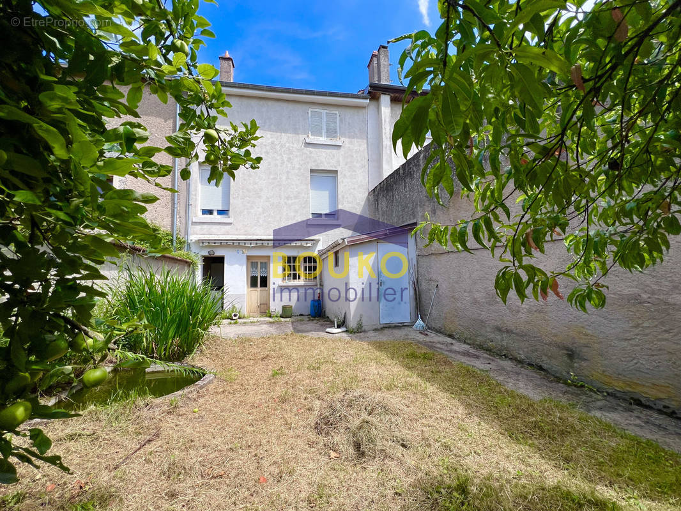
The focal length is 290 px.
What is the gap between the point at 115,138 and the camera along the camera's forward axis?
608 millimetres

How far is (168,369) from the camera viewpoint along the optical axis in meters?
3.47

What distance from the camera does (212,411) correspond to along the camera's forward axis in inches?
118

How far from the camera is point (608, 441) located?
2.38 metres

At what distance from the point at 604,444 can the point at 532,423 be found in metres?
0.49

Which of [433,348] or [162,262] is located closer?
[433,348]

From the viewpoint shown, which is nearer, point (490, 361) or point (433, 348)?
point (490, 361)

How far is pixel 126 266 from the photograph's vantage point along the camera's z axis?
4734 mm

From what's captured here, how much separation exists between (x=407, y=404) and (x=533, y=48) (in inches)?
124

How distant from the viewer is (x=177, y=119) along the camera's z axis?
9.25m

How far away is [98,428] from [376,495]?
244 cm

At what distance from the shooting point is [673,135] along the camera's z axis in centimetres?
109

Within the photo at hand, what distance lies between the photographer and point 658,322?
303 centimetres

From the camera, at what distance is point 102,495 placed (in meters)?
1.82

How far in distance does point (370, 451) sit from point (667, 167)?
2.49 meters

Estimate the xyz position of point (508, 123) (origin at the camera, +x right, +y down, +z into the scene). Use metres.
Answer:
(0.57, -0.45, 0.98)

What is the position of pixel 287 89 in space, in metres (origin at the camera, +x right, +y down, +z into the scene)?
(-1.93, -6.08, 10.55)

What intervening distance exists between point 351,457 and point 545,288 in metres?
2.01

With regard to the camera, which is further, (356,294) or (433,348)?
(356,294)

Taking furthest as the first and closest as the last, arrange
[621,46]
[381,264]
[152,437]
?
1. [381,264]
2. [152,437]
3. [621,46]

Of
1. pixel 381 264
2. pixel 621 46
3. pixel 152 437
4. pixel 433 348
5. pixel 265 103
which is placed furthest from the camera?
pixel 265 103

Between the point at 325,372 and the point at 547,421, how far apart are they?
2591 mm

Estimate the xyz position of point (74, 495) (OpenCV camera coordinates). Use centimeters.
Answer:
(-168, 151, 181)
